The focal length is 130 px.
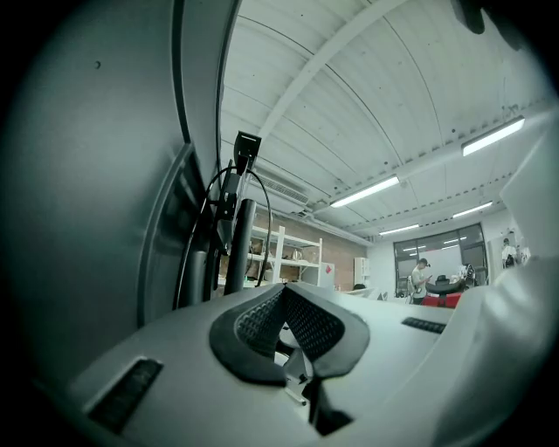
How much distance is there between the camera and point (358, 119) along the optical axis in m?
1.174

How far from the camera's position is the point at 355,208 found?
3.129 m

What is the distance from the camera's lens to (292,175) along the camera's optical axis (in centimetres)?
226.6

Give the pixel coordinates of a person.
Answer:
(420, 278)

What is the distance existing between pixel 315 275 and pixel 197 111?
111.42 inches

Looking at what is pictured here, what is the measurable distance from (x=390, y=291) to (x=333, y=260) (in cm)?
296.2

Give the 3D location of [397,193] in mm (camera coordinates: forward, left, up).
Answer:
(2265, -2432, 579)

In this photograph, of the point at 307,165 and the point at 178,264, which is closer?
the point at 178,264

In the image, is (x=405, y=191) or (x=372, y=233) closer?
(x=405, y=191)

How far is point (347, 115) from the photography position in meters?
1.172

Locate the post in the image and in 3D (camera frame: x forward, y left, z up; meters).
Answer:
(244,250), at (0.358, 0.112, -0.084)

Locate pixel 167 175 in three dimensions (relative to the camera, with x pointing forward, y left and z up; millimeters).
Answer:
(120, 136, 53)

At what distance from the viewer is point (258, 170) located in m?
2.234

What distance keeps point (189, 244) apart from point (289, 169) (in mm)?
2173

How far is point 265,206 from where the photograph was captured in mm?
2766

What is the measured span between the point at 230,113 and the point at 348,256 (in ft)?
16.172

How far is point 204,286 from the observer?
0.265m

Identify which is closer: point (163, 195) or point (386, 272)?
point (163, 195)

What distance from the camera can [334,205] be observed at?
7.720ft
